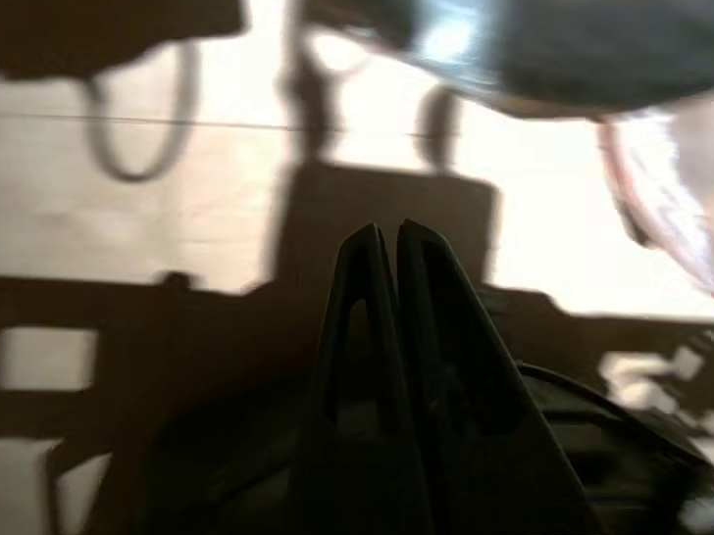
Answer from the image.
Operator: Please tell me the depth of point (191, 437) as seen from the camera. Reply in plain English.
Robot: The depth is 55.2 centimetres.
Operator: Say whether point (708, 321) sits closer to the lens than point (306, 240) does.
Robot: No
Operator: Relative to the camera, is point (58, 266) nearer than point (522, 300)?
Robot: Yes
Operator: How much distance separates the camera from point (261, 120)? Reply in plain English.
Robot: The camera is 47.2 centimetres from point (261, 120).
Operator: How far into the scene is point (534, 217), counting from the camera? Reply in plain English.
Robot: About 55.3 centimetres from the camera.
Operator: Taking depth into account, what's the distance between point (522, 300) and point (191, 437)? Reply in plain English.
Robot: I'd say 32.0 centimetres.
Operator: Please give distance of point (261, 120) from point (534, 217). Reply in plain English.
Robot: Estimated: 24.5 centimetres.
